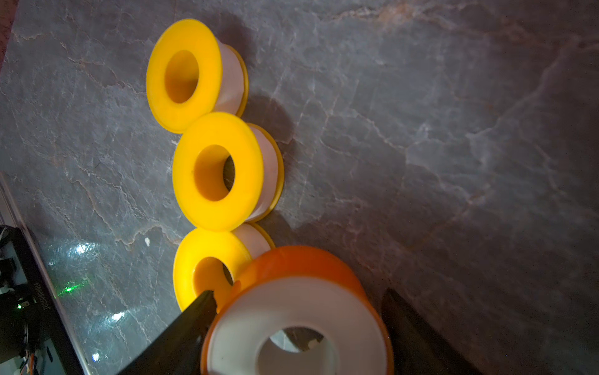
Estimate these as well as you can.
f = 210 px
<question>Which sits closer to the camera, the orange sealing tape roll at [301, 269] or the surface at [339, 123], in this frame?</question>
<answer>The orange sealing tape roll at [301, 269].</answer>
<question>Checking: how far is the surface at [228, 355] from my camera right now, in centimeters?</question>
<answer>7.7 centimeters.</answer>
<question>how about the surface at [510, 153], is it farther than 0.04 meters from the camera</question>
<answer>Yes.</answer>
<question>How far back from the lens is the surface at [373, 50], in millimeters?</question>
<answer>101 millimeters.</answer>
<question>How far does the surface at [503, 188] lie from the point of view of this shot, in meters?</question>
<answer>0.083 meters.</answer>
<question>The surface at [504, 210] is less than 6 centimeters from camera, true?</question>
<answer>No.</answer>
